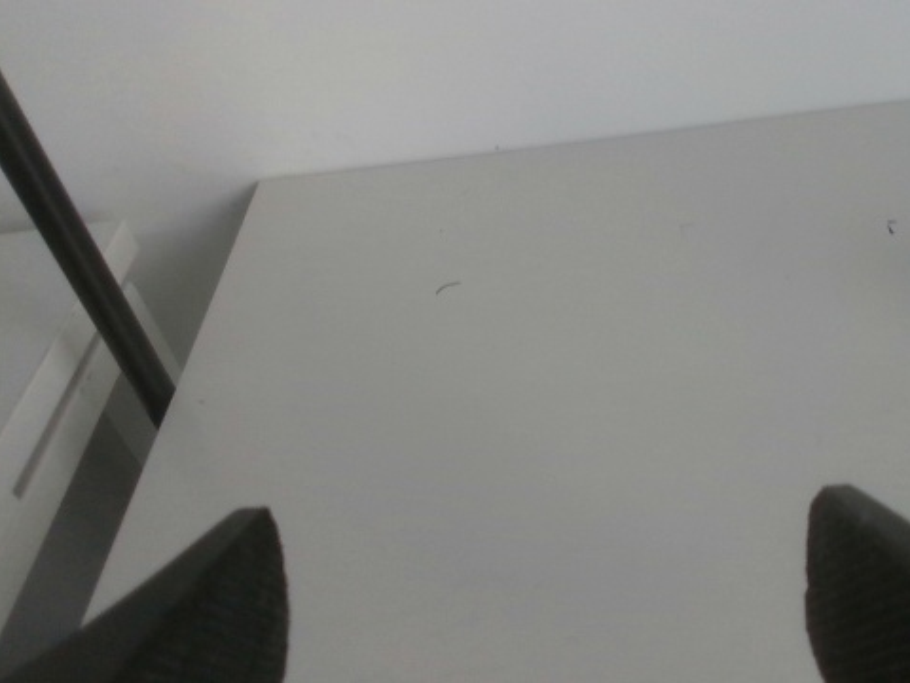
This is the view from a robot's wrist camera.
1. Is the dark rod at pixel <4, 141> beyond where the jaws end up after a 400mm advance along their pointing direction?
No.
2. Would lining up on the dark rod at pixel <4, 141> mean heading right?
No.
